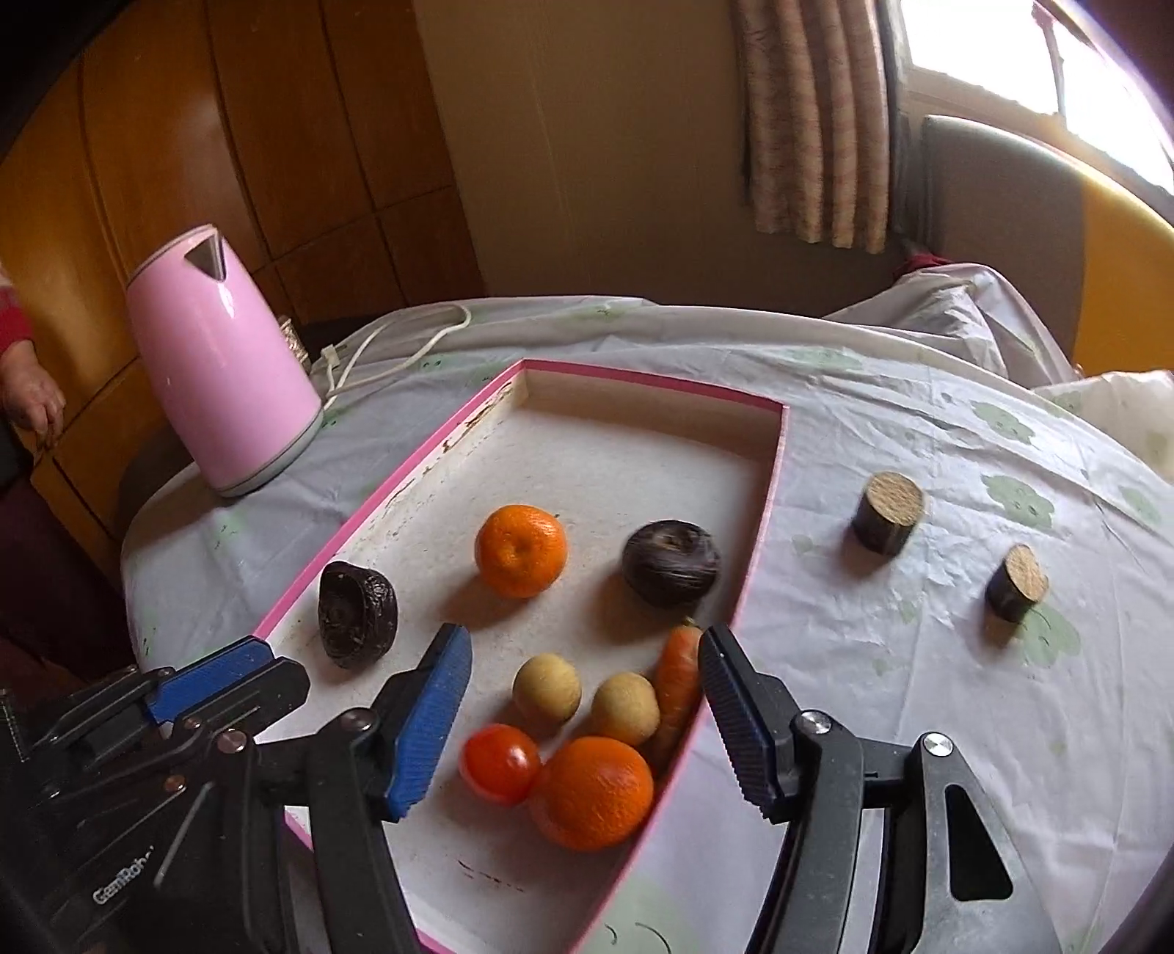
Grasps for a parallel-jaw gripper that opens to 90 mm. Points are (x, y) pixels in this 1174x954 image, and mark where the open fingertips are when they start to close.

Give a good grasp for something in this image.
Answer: [[495, 723], [603, 671]]

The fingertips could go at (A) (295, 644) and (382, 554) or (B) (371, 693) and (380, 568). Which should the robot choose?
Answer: B

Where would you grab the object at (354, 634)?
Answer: [[318, 677], [415, 581]]

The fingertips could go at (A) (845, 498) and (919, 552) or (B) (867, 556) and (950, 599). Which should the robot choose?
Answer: A

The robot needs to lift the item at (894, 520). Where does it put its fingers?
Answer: [[841, 497], [925, 547]]

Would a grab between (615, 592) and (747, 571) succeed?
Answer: No

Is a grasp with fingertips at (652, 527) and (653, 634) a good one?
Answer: Yes

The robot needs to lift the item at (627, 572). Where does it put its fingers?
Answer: [[627, 517], [649, 657]]

